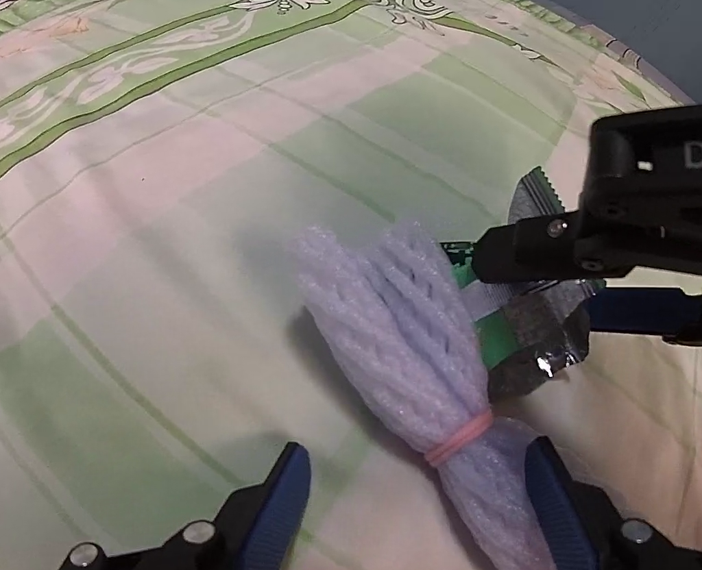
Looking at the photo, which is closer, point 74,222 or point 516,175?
point 74,222

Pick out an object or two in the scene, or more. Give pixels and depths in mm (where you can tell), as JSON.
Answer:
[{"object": "lilac foam net", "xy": [418, 351]}, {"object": "wrapper", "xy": [539, 342], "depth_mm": 119}]

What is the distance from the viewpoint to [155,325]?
132mm

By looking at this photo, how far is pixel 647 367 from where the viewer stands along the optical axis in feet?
0.566

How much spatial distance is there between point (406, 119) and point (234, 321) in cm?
17.3

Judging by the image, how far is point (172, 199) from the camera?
0.556 ft

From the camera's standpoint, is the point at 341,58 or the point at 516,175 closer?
the point at 516,175

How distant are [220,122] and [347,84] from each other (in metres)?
0.094

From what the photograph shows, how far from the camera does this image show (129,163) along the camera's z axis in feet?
0.585

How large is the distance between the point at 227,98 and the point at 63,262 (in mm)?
136

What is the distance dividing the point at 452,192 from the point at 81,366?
185 millimetres

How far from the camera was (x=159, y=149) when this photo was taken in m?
0.188

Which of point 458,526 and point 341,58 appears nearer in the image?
point 458,526

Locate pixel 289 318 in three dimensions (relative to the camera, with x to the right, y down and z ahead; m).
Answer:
(-0.021, 0.011, 0.146)

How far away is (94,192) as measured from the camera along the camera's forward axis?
163mm

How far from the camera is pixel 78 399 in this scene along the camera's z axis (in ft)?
0.361

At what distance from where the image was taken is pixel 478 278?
0.132 m

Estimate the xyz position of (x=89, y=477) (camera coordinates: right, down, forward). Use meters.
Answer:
(-0.079, 0.051, 0.096)
